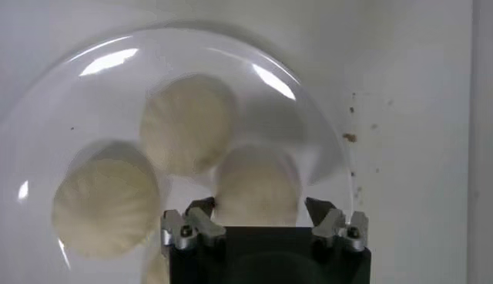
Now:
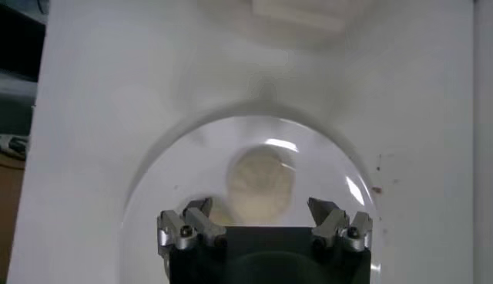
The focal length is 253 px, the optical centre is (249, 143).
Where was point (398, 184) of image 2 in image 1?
[378, 131]
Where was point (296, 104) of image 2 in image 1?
[241, 23]
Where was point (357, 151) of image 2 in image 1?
[323, 87]
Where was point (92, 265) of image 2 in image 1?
out of view
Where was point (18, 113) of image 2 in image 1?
out of view
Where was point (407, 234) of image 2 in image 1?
[389, 194]
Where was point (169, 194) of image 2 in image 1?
[60, 137]
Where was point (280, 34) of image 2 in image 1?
out of view
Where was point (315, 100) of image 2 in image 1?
[268, 18]
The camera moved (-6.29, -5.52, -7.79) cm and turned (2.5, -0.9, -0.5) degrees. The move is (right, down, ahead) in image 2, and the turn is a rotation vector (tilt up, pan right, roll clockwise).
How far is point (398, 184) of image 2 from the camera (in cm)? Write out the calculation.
In image 1: (378, 131)
Lens distortion: small
Corrected for the turn = (378, 131) rotated by (-2.5, 0.9, 0.5) degrees = (383, 143)
Shift in y = 143 − 184 = -41 px
Pixels from centre = 143 − 143 = 0 px
Depth = (focal length × move down − pixels from centre × move ahead) / shift = (253 × (-5.52) − 0 × (-7.79)) / (-41) = (-1396.56 − 0) / (-41) = -1396.56 / (-41) = 34.1 cm
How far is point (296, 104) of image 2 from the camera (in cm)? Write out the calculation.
In image 1: (241, 23)
Lens distortion: small
Corrected for the turn = (241, 23) rotated by (-2.5, 0.9, 0.5) degrees = (246, 36)
Shift in y = 36 − 104 = -68 px
Pixels from centre = 36 − 143 = -107 px
Depth = (focal length × move down − pixels from centre × move ahead) / shift = (253 × (-5.52) − (-107) × (-7.79)) / (-68) = (-1396.56 − 833.53) / (-68) = -2230.09 / (-68) = 32.8 cm
